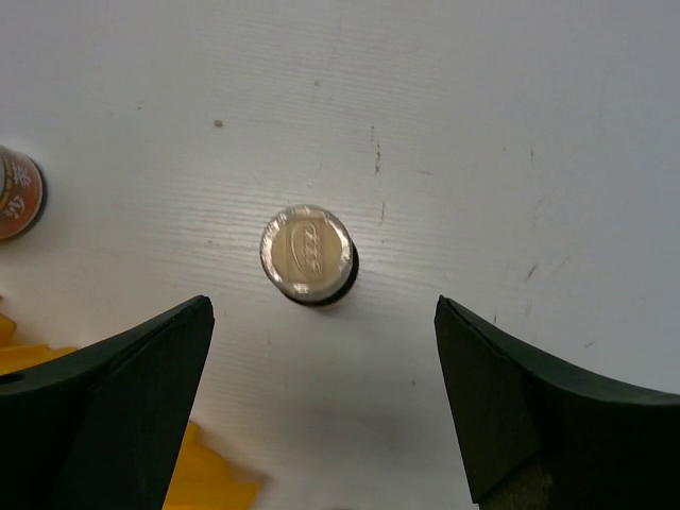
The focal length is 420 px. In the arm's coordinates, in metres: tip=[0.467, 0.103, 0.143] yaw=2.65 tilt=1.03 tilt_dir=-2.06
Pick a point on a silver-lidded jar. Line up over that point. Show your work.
Silver-lidded jar: pixel (308, 250)
Spot straight below the gripper: (322, 307)
Gap right in the image ≈ -0.003 m
Gap up in the image ≈ 0.016 m
Image right, in the arm's axes = (cos(yaw), sin(yaw)) = (cos(2.65), sin(2.65)) = (-0.882, 0.472)
Image up, in the arm's axes = (-sin(yaw), cos(yaw)) = (-0.472, -0.882)
Move = gap right · image right + gap up · image up = -0.003 · (-0.882, 0.472) + 0.016 · (-0.472, -0.882) = (-0.005, -0.016) m
Goal = tip + move = (0.467, 0.103) + (-0.005, -0.016) = (0.462, 0.087) m
Distance to move = √((-0.005)² + (-0.016)²) = 0.017 m
Lined up before the move (within 0.02 m)? 0.017 < 0.02, so yes
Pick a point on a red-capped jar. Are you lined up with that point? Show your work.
Red-capped jar: pixel (22, 185)
Spot straight below the gripper: (322, 307)
Gap right in the image ≈ -0.190 m
Gap up in the image ≈ 0.076 m
Image right, in the arm's axes = (cos(yaw), sin(yaw)) = (cos(2.65), sin(2.65)) = (-0.882, 0.472)
Image up, in the arm's axes = (-sin(yaw), cos(yaw)) = (-0.472, -0.882)
Move = gap right · image right + gap up · image up = -0.190 · (-0.882, 0.472) + 0.076 · (-0.472, -0.882) = (0.132, -0.157) m
Goal = tip + move = (0.467, 0.103) + (0.132, -0.157) = (0.599, -0.054) m
Distance to move = √(0.132² + (-0.157)²) = 0.205 m
Lined up (within 0.02 m)? 0.205 ≥ 0.02, so no
